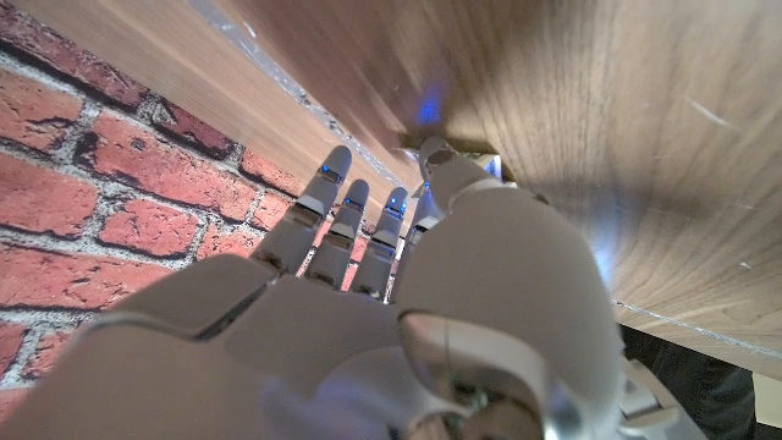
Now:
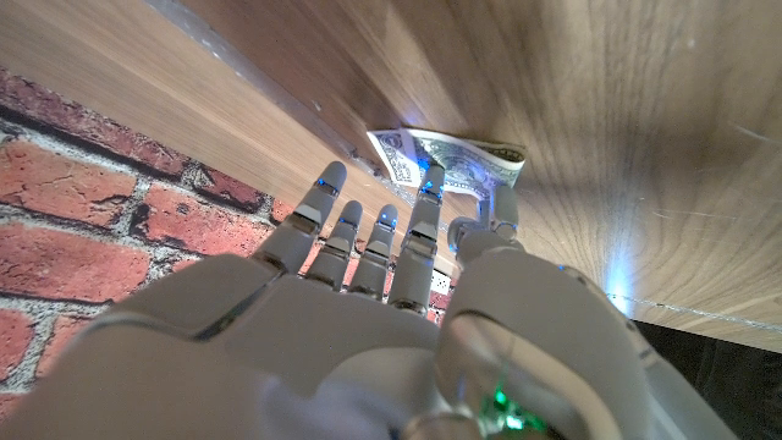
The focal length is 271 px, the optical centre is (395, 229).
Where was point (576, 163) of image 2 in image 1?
[529, 134]
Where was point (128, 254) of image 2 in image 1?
[72, 185]
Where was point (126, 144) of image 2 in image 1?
[70, 61]
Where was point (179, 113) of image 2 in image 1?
[114, 26]
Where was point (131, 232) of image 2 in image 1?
[75, 161]
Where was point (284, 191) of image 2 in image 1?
[255, 143]
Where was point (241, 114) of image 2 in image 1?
[178, 34]
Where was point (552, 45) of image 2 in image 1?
out of view
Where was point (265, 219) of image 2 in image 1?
[234, 168]
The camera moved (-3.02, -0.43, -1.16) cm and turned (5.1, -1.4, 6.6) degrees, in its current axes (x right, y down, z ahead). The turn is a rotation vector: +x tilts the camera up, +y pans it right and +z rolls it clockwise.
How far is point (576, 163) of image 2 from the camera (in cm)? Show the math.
In image 1: (529, 134)
Lens distortion: small
Corrected for the turn = (529, 134) rotated by (-5.1, 1.4, -6.6) degrees = (523, 145)
Disparity in x = 523 − 576 = -53 px
Pixels from centre = 523 − 395 = 128 px
Depth = (focal length × move right − pixels from centre × move ahead) ÷ disparity = (271 × (-3.02) − 128 × (-1.16)) ÷ (-53) = (-818.42 − (-148.48)) ÷ (-53) = -669.94 ÷ (-53) = 12.6 cm
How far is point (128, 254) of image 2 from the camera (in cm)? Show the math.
In image 1: (72, 185)
Lens distortion: small
Corrected for the turn = (72, 185) rotated by (-5.1, 1.4, -6.6) degrees = (87, 246)
Disparity in x = 87 − 128 = -41 px
Pixels from centre = 87 − 395 = -308 px
Depth = (focal length × move right − pixels from centre × move ahead) ÷ disparity = (271 × (-3.02) − (-308) × (-1.16)) ÷ (-41) = (-818.42 − 357.28) ÷ (-41) = -1175.7 ÷ (-41) = 28.7 cm
